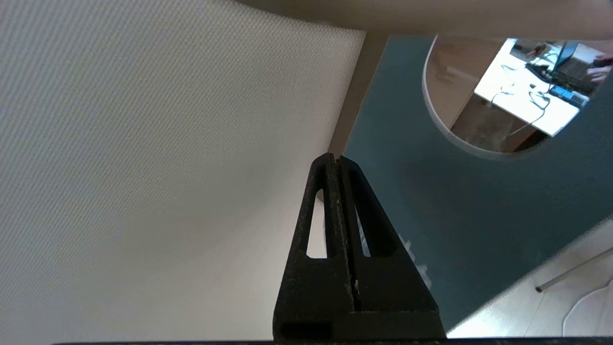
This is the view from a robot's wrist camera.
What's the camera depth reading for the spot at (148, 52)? Approx. 10.8 centimeters.
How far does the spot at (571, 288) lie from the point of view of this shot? Approx. 129.9 centimeters.
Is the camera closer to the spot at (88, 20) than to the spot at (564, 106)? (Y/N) Y.
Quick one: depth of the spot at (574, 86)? Approx. 88.5 centimeters.
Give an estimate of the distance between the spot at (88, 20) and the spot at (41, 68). Approx. 2.1 centimeters.
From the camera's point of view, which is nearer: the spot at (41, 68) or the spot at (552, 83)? The spot at (41, 68).
